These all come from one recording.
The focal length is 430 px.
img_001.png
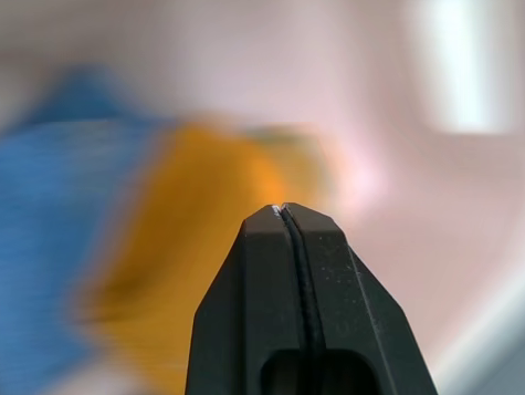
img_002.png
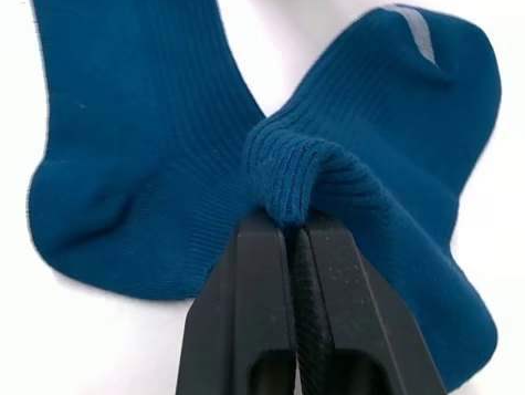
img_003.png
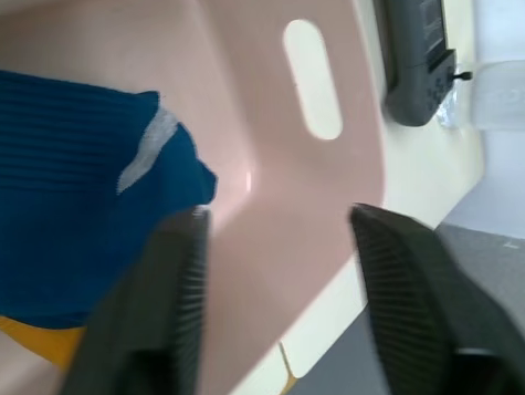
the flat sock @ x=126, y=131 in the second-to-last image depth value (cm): 15.6
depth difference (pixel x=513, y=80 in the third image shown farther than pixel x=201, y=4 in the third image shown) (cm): 18.6
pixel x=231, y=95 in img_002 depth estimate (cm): 16.8
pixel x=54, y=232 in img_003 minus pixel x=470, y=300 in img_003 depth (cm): 9.0
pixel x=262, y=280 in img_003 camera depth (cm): 21.4
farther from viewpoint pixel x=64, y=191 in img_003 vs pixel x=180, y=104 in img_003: pixel x=180, y=104 in img_003
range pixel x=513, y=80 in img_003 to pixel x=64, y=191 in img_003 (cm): 42.5
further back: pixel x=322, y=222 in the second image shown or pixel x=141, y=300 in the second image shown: pixel x=141, y=300 in the second image shown
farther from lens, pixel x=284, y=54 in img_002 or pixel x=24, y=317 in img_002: pixel x=284, y=54 in img_002
